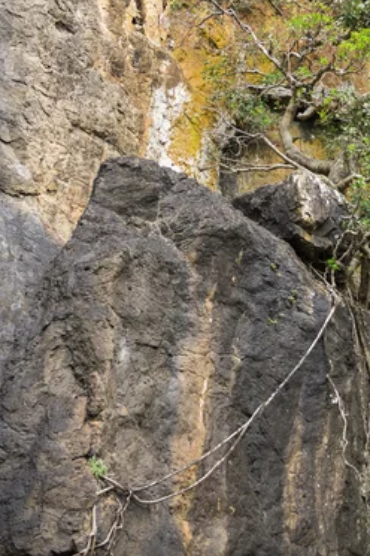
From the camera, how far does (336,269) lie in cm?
954

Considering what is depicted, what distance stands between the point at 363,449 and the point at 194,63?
18.5 ft

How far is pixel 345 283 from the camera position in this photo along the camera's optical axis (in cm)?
985

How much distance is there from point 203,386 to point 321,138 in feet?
20.2

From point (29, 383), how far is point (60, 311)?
0.61 metres

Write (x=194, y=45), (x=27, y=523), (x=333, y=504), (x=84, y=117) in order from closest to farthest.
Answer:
(x=27, y=523) < (x=333, y=504) < (x=84, y=117) < (x=194, y=45)

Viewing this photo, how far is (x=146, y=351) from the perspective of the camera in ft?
25.5

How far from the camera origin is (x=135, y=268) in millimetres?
7934

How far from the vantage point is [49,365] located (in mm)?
7500

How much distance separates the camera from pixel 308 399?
822 centimetres

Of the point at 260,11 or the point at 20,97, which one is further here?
the point at 260,11

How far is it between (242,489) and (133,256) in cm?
203

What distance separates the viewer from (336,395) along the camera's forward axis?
844 cm

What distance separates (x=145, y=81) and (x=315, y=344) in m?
4.34

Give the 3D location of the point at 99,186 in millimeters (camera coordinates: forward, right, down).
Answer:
(8600, -746, -800)

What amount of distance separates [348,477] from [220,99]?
566cm

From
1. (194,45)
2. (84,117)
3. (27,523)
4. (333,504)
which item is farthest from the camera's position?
(194,45)

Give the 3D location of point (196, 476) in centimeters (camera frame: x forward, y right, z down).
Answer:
(759, 9, 151)

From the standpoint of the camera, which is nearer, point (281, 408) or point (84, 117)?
point (281, 408)

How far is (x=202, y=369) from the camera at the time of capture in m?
7.93

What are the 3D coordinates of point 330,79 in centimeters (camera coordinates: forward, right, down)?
(1378, 206, -280)

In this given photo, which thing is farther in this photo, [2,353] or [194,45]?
[194,45]

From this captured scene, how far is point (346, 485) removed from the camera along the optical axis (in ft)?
27.6
